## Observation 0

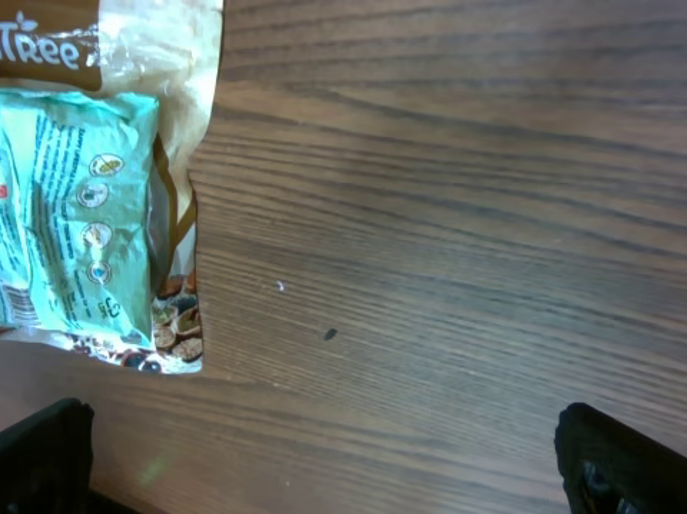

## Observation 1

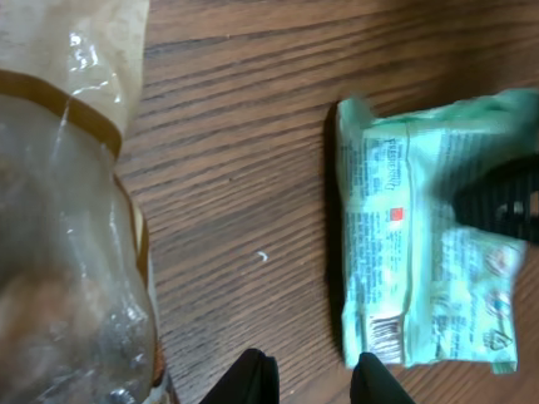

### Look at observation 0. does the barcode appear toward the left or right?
Left

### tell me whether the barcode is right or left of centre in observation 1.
Right

